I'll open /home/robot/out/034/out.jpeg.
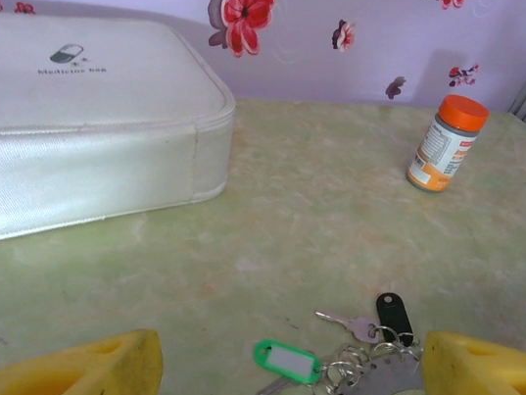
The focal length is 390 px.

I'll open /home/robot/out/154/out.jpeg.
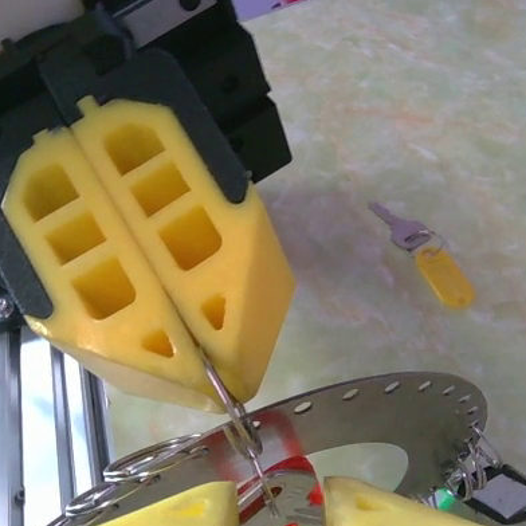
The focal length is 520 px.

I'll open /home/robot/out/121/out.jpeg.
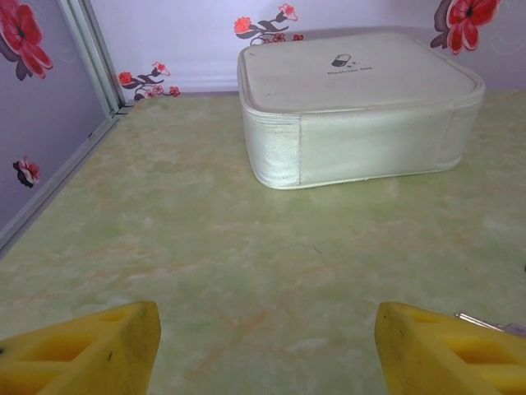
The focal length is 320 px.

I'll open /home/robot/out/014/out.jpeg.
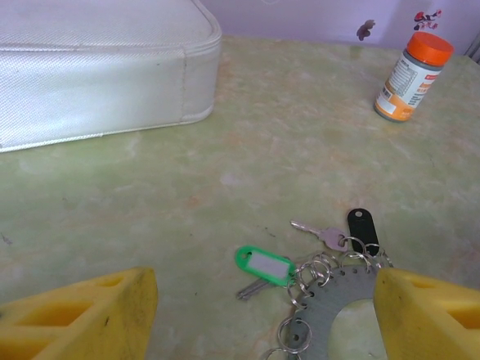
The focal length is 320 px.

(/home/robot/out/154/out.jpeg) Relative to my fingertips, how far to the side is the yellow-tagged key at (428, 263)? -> right 99 millimetres
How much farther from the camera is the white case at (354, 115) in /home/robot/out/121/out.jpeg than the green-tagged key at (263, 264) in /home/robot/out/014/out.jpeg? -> 63 millimetres
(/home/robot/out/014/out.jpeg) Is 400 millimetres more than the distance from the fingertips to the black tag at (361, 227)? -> yep
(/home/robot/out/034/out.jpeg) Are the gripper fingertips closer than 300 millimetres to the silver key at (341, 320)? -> yep
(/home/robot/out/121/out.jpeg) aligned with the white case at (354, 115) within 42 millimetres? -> nope
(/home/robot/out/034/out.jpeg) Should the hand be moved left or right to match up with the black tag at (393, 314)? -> right
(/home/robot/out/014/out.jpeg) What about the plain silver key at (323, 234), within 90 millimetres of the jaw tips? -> nope
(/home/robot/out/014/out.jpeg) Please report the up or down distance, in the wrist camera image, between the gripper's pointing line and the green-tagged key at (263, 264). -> down 118 millimetres
